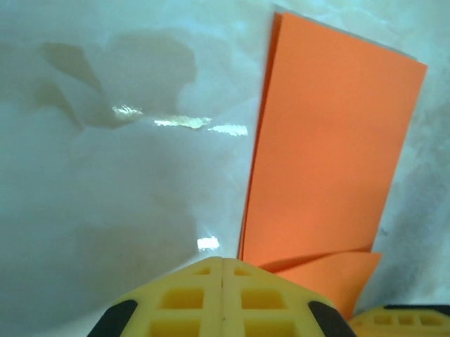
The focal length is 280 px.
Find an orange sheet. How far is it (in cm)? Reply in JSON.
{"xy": [339, 98], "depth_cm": 12.0}
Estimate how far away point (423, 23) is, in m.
0.14
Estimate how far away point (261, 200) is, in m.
0.11
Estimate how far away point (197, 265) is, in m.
0.08
